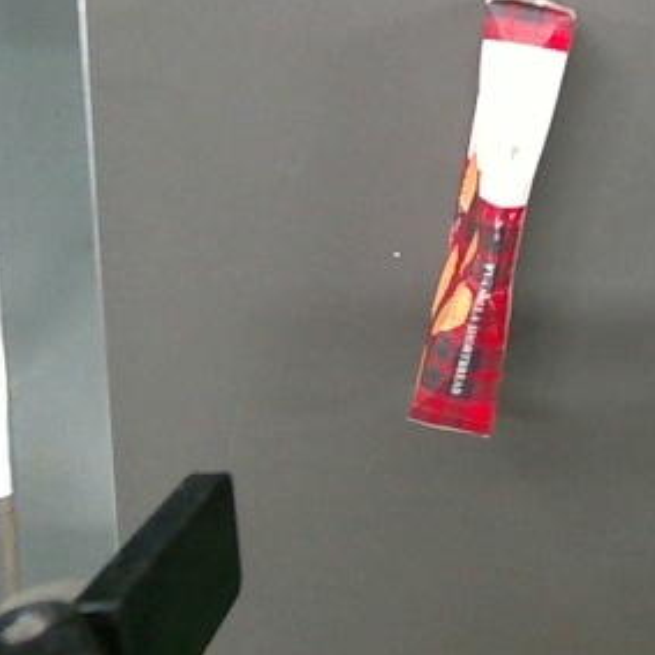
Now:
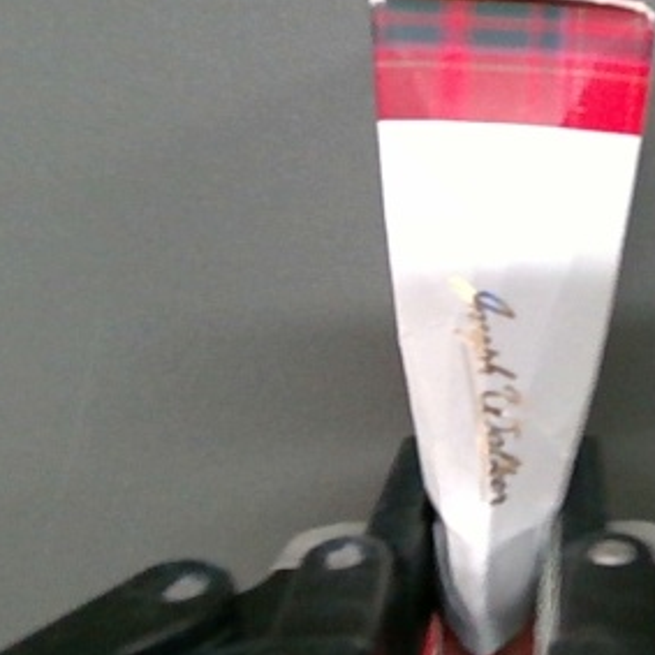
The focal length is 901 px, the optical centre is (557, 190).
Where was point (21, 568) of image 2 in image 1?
[269, 222]
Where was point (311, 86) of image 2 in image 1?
[430, 15]
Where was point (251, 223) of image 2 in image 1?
[395, 74]
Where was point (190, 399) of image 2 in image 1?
[357, 152]
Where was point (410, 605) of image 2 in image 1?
on the gripper
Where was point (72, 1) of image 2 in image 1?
out of view
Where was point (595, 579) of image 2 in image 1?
on the gripper
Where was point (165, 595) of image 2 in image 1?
on the gripper
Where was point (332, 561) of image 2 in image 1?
on the gripper
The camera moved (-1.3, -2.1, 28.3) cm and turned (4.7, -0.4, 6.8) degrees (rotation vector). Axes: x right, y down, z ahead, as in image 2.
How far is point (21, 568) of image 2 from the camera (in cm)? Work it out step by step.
Match in image 1: (269, 222)
Lens distortion: small
Corrected for the turn = (269, 222) rotated by (-4.7, 0.4, -6.8) degrees = (284, 330)
Disparity in x = 284 - 21 = 263 px
Pixels from centre = 284 - 557 = -273 px
Depth = (focal length * move right - pixels from centre * move ahead) / disparity = (901 * (-1.3) - (-273) * 28.3) / 263 = (-1171.3 - (-7725.9)) / 263 = 6554.6 / 263 = 24.9 cm
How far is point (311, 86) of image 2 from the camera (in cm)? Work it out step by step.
Match in image 1: (430, 15)
Lens distortion: small
Corrected for the turn = (430, 15) rotated by (-4.7, 0.4, -6.8) degrees = (423, 106)
Disparity in x = 423 - 311 = 112 px
Pixels from centre = 423 - 557 = -134 px
Depth = (focal length * move right - pixels from centre * move ahead) / disparity = (901 * (-1.3) - (-134) * 28.3) / 112 = (-1171.3 - (-3792.2)) / 112 = 2620.9 / 112 = 23.4 cm
